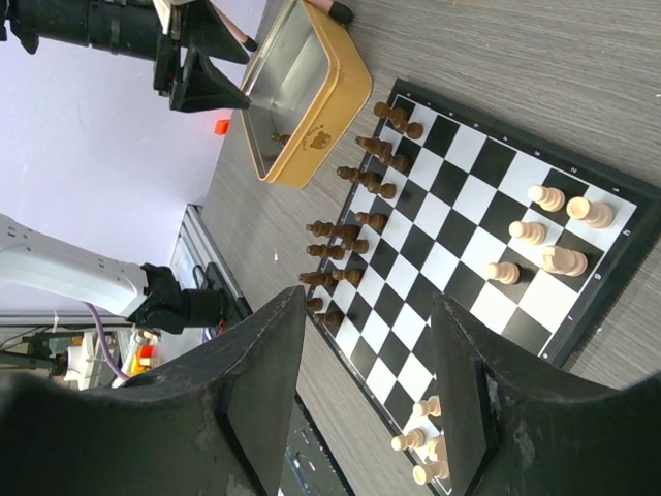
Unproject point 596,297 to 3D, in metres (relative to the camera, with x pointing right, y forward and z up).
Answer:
(0.168, 0.265, -0.031)

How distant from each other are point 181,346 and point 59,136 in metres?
0.437

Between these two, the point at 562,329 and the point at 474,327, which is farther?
the point at 562,329

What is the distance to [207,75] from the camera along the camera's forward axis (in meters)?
0.462

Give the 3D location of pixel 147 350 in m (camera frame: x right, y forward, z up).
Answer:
(-0.422, 1.080, -0.239)

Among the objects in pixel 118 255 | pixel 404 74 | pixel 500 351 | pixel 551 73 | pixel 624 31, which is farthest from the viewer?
pixel 118 255

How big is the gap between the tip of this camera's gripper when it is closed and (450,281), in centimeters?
22.9

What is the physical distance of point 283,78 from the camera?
0.669m

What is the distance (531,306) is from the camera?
29.9 centimetres

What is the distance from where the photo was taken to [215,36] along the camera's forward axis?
1.632 feet

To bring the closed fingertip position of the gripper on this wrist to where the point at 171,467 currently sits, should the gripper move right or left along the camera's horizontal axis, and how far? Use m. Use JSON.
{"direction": "left", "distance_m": 0.033}

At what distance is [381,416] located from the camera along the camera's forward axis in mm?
414

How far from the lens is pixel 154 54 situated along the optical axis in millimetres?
449

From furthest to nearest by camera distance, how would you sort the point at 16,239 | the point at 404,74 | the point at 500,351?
the point at 16,239
the point at 404,74
the point at 500,351

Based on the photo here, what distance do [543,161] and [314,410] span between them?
1.247 ft

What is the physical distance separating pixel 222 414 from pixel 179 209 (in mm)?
964

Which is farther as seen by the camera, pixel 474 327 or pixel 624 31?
pixel 624 31

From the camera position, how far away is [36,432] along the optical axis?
39 millimetres

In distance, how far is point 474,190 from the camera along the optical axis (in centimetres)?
35.0

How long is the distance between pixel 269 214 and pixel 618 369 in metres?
0.510

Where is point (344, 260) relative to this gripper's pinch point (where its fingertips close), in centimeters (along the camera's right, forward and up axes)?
(0.4, 33.4, 0.3)

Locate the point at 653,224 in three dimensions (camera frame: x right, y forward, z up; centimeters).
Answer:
(19.0, 24.4, 1.4)

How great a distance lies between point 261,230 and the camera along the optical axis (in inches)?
27.27

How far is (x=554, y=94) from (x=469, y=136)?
7.1 cm

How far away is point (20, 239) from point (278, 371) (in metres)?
0.569

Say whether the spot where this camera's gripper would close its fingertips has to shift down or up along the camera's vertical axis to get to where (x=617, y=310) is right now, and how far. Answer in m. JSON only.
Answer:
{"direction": "down", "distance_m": 0.023}
